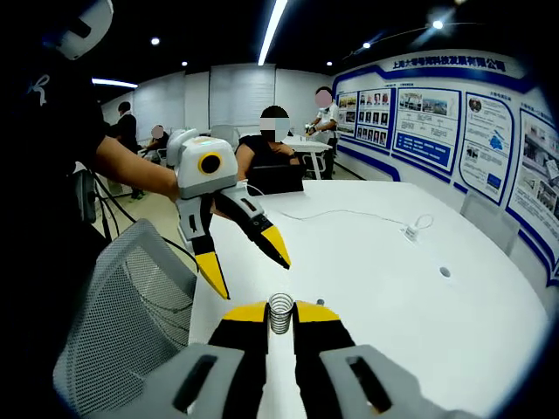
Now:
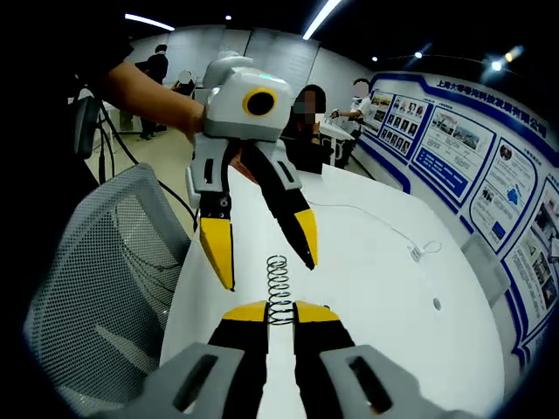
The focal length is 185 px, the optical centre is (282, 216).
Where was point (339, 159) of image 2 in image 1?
[324, 171]
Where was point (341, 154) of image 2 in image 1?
[325, 166]
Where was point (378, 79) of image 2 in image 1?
[339, 82]
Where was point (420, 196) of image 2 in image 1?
[409, 180]
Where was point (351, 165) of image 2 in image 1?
[339, 172]
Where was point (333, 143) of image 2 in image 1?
[313, 158]
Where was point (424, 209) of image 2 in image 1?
[413, 189]
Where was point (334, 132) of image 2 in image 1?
[311, 146]
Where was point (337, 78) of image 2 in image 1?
[300, 94]
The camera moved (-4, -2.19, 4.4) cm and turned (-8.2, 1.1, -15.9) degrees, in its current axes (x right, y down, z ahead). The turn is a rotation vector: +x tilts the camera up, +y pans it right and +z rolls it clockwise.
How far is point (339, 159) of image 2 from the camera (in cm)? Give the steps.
In image 1: (324, 171)
Lens distortion: small
Corrected for the turn = (324, 171) rotated by (8.2, -1.1, 15.9) degrees = (337, 156)
Disparity in y = 156 - 159 = -3 px, too small to triangulate
Depth by eye ≈ 257.6 cm
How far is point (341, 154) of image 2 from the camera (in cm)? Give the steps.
In image 1: (325, 166)
Lens distortion: small
Corrected for the turn = (325, 166) rotated by (8.2, -1.1, 15.9) degrees = (339, 151)
Disparity in y = 151 - 154 = -3 px, too small to triangulate
Depth by eye ≈ 247.3 cm
